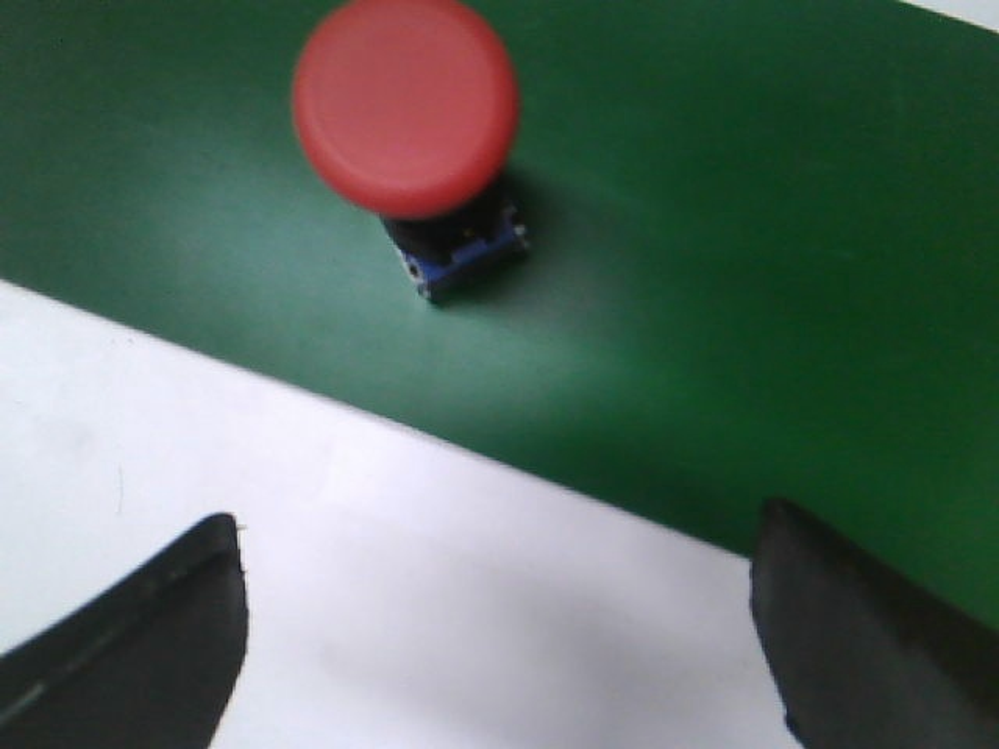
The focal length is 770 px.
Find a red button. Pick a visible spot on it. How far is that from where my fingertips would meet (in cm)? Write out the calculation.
Where the fingertips would meet: pixel (514, 567), depth ≈ 11.7 cm
Red button: pixel (403, 81), depth ≈ 12.9 cm
Forward = object depth - fingertip depth = 12.9 - 11.7 = 1.2 cm
Right of the fingertips ≈ -1.8 cm
Down from the fingertips ≈ -7.8 cm
Straight-line distance = sqrt(forward^2 + right^2 + down^2) = sqrt(1.2^2 + (-1.8)^2 + (-7.8)^2) = 8.1 cm
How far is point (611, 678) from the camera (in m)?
0.259
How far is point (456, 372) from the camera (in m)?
0.202
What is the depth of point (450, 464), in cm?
26.7
